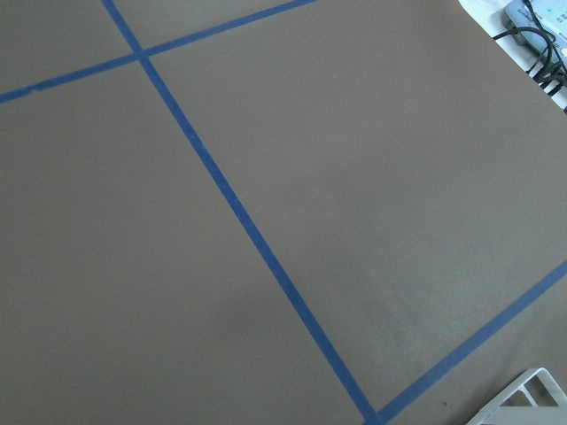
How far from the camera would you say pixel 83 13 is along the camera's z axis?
0.42 m

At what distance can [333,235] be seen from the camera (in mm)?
364

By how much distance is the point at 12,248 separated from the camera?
0.31 m

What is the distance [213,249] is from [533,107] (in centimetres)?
40.4

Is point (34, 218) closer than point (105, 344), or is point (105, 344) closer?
point (105, 344)

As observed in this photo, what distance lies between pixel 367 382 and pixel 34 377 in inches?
9.40

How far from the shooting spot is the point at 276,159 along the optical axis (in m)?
0.39

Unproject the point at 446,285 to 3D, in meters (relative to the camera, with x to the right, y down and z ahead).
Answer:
(0.143, 0.066, 0.363)

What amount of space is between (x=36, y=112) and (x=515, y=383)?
18.43 inches

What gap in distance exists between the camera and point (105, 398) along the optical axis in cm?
28.2

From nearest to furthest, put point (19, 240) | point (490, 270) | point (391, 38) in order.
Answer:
point (19, 240) < point (490, 270) < point (391, 38)

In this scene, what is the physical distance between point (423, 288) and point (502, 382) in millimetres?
96

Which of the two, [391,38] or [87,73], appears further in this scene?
[391,38]

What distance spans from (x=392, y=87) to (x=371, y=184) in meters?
0.13

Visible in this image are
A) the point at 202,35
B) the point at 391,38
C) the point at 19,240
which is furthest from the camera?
the point at 391,38

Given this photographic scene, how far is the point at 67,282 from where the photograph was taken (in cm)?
30.9

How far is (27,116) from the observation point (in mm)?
360

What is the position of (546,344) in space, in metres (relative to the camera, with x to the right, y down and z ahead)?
(0.228, 0.117, 0.356)

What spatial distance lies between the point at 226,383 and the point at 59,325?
0.419 ft

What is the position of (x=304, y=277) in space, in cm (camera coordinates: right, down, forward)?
(1.7, 5.6, 34.3)

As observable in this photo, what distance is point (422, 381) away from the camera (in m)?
0.33

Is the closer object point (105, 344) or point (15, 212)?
point (105, 344)

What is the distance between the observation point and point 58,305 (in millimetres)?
301
